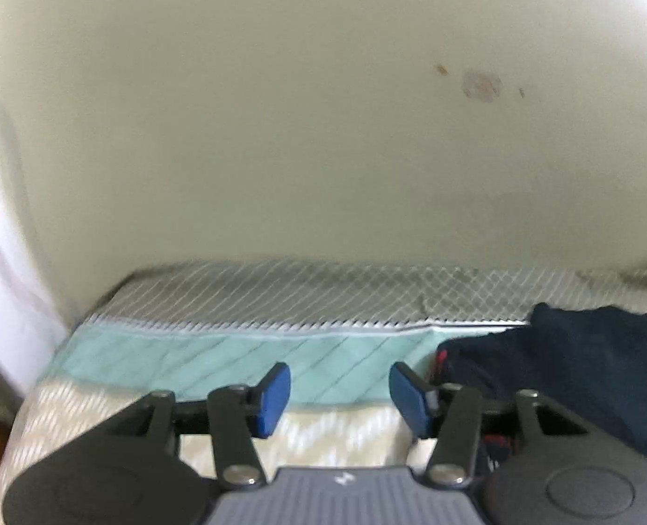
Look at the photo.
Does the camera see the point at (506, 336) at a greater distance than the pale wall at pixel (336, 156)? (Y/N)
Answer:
N
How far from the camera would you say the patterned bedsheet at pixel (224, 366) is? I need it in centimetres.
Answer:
Maybe 26.1 centimetres.
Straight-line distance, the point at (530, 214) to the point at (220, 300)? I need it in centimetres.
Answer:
I get 33.3 centimetres.
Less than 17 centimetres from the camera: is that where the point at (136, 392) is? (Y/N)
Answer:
N
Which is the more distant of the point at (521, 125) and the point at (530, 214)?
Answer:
The point at (530, 214) is farther.
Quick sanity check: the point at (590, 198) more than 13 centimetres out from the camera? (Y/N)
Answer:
Y
